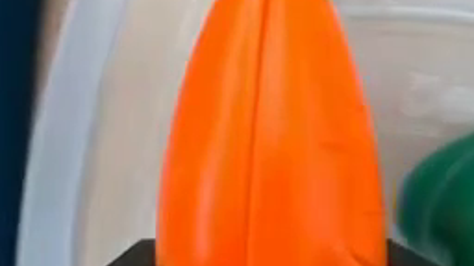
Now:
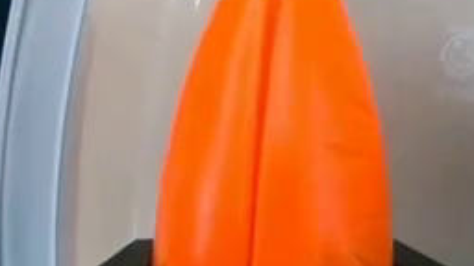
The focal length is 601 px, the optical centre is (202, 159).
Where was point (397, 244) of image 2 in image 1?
on the gripper
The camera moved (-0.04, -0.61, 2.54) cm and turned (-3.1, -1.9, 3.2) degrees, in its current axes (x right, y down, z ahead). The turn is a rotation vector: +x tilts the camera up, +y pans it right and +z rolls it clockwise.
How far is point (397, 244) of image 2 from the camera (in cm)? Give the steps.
In image 1: it moves with the camera, so can't triangulate
Depth ≈ 9.9 cm
